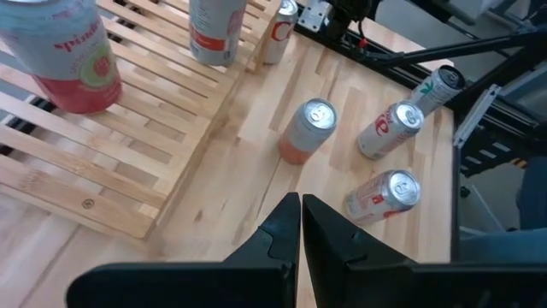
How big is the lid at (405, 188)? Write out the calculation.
Physical span ≈ 5.3 cm
Edges: (391, 174), (418, 201)
Span in the image = √((418 - 391)² + (201 - 174)²) = 38 px
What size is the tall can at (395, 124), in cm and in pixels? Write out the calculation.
Physical span ≈ 12.7 cm
Edges: (360, 149), (419, 109)
Span in the image = √((419 - 360)² + (149 - 109)²) = 71 px
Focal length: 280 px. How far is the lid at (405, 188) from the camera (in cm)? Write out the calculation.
Distance from the camera = focal length × physical span / span in the image = 280 × 5.3 / 38 = 39.1 cm
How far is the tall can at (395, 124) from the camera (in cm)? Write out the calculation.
Distance from the camera = focal length × physical span / span in the image = 280 × 12.7 / 71 = 50.1 cm
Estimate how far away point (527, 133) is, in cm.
68.7
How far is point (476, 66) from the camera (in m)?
2.33
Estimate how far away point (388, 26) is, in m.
2.22
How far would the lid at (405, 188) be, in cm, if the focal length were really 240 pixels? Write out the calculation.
Distance from the camera = focal length × physical span / span in the image = 240 × 5.3 / 38 = 33.5 cm
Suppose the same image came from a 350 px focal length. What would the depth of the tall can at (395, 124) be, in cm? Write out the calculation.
Distance from the camera = focal length × physical span / span in the image = 350 × 12.7 / 71 = 62.6 cm
